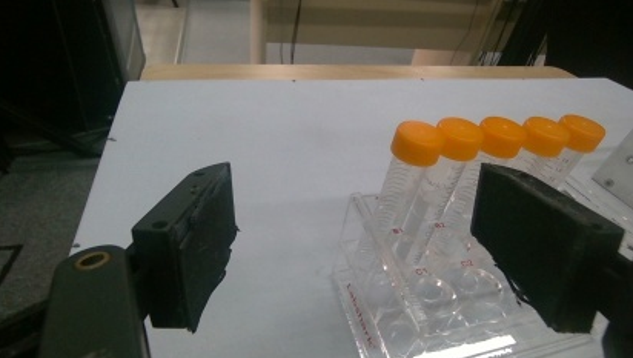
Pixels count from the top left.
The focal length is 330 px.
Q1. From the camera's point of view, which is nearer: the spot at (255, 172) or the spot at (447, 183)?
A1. The spot at (447, 183)

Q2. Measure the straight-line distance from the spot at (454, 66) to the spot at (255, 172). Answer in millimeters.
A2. 497 millimeters

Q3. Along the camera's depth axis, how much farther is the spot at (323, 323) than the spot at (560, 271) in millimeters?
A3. 128 millimeters

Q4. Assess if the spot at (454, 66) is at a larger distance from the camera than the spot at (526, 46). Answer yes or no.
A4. No

